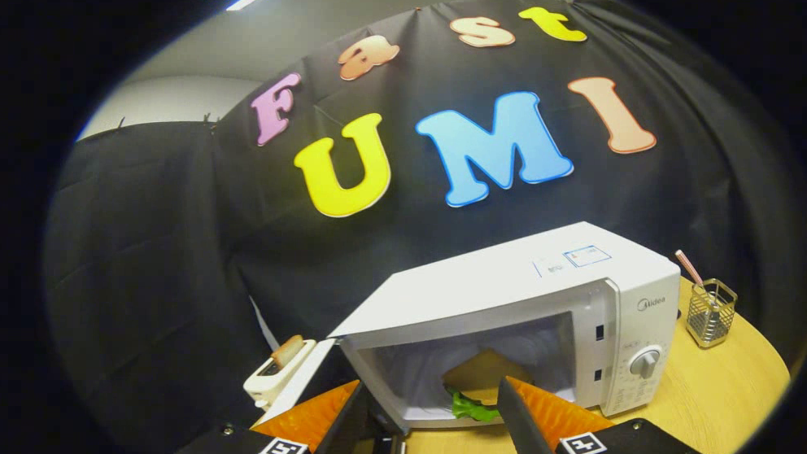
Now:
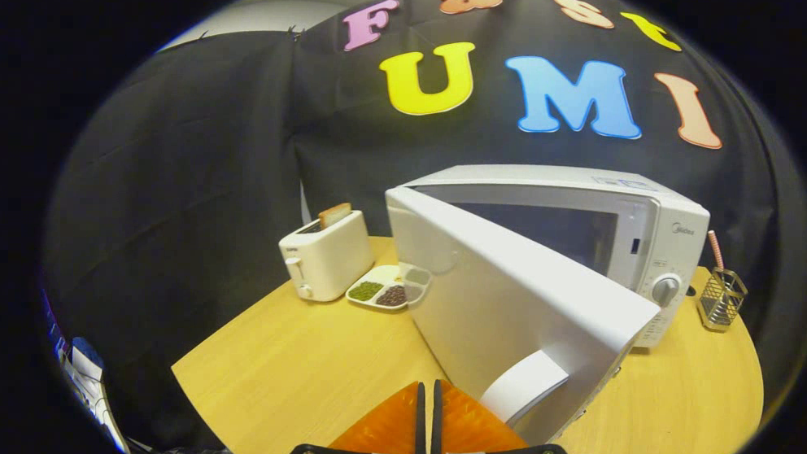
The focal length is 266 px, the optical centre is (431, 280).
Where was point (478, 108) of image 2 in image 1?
[402, 191]
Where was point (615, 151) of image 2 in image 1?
[552, 195]
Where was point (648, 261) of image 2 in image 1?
[618, 345]
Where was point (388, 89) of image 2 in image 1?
[308, 190]
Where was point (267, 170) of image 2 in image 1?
[217, 295]
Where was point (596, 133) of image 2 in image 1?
[528, 182]
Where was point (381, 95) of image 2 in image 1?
[304, 198]
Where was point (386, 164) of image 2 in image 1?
[329, 277]
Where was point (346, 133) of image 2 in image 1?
[281, 246]
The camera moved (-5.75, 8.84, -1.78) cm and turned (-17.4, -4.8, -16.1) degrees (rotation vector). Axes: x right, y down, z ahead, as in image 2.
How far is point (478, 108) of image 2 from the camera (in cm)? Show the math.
Same point in image 1: (402, 191)
Lens distortion: too large to triangulate
Depth ≈ 57.4 cm
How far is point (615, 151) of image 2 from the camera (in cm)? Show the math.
Same point in image 1: (552, 195)
Lens distortion: too large to triangulate
Depth ≈ 48.5 cm
